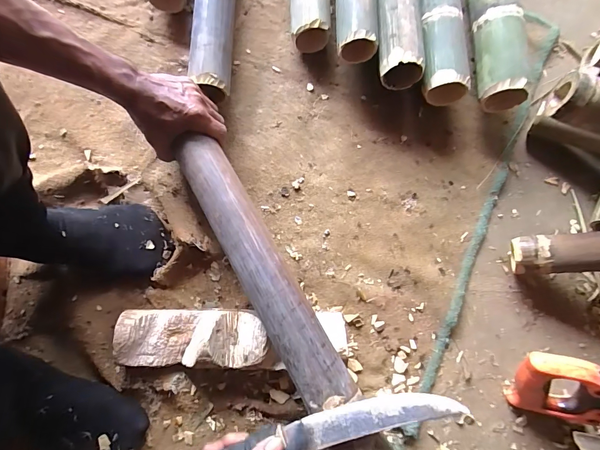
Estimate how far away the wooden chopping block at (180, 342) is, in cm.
47.2
